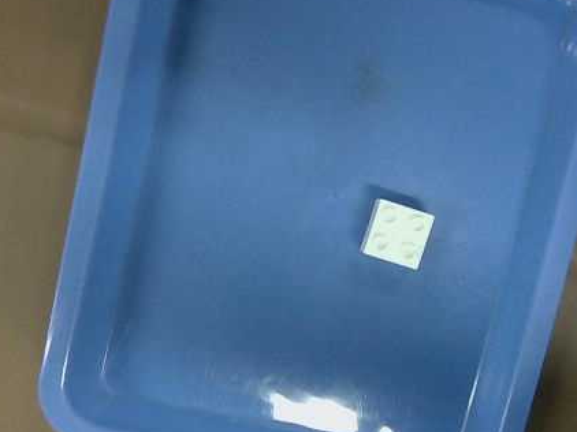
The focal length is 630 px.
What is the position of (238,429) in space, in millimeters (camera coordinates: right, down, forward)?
(-29, 125, 368)

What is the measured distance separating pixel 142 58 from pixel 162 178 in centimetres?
6.6

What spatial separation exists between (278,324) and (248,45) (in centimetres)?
16.1

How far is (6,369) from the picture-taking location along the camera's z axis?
378 mm

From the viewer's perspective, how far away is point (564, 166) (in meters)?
0.345

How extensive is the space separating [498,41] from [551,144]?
6.7cm

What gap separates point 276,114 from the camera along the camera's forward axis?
14.43 inches

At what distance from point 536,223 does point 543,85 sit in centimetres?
8.1

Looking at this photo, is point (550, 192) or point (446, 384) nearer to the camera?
point (550, 192)

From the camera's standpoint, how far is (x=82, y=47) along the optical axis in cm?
36.7

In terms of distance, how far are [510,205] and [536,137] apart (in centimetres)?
4.3

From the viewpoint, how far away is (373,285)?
372 millimetres

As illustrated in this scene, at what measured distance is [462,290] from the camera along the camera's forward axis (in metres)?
0.371

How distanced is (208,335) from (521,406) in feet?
0.610

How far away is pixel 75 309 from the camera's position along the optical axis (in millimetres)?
342

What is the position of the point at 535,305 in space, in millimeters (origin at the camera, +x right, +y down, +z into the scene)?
(139, 50, 346)

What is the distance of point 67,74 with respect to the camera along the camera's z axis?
1.207 ft

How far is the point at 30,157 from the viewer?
0.371 metres

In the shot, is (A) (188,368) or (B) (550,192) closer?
(B) (550,192)

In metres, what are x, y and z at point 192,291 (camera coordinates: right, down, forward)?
(-0.056, 0.044, 0.373)
